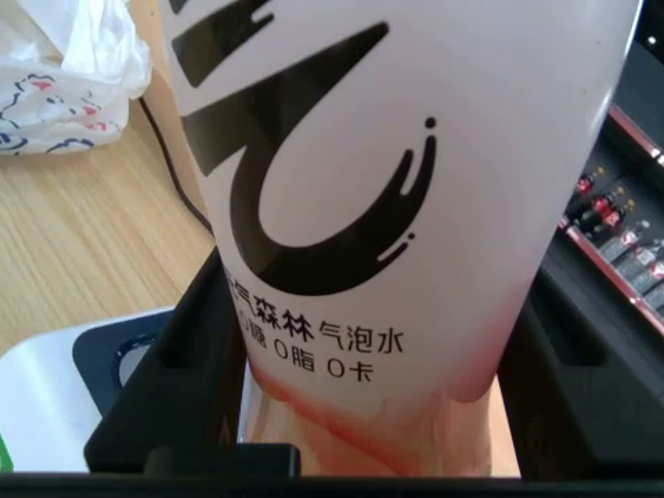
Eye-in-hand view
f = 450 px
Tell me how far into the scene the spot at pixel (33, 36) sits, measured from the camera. approx. 310 mm
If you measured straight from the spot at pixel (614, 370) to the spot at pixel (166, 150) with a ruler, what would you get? approx. 380 mm
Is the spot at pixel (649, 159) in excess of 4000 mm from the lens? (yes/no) no
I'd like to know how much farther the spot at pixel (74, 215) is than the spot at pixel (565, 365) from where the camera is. approx. 167 mm
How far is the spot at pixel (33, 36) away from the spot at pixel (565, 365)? approx. 377 mm
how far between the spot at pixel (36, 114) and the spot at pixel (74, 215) approx. 54 mm
